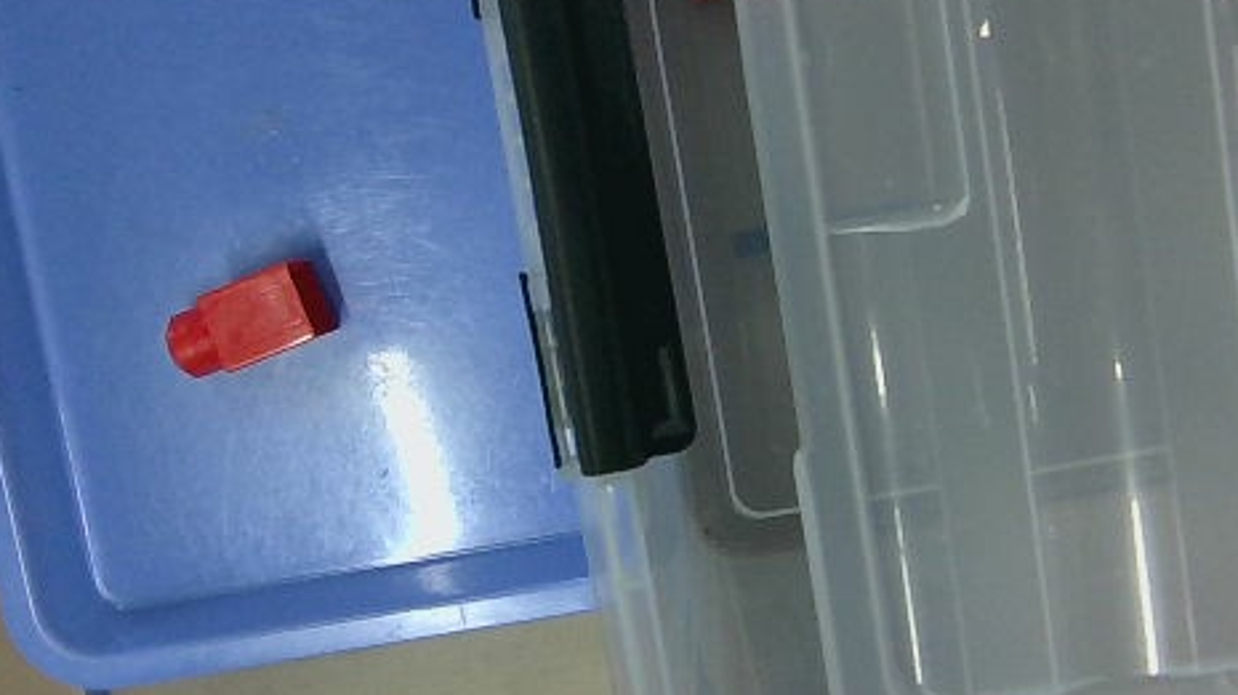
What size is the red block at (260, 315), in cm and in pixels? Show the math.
Real size: about 6.2 cm
Opposite edges: (170, 353), (322, 290)
Size in the image = sqrt((322 - 170)^2 + (353 - 290)^2) = 165 px
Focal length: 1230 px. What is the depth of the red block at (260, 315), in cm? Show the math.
Distance = focal length * real size / size in the image = 1230 * 6.2 / 165 = 46.2 cm
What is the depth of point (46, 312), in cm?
49.6
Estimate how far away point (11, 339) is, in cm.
48.5
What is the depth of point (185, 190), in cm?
49.2
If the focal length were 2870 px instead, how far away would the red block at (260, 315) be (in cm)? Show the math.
Distance = focal length * real size / size in the image = 2870 * 6.2 / 165 = 107.8 cm
